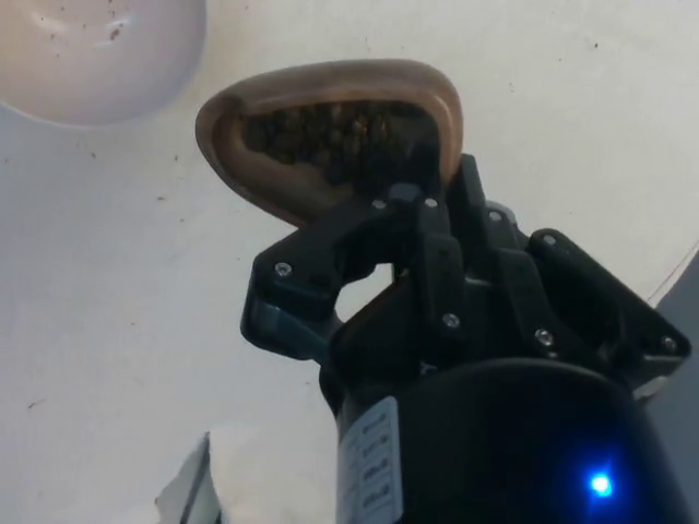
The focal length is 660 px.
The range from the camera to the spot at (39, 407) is 0.540 meters.
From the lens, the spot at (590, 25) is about 0.454 meters away.
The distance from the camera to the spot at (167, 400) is 0.579 meters.
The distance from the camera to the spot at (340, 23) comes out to 0.402 meters.
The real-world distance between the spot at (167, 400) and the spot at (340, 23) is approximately 0.350 meters.
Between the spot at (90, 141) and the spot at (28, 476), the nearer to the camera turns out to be the spot at (90, 141).
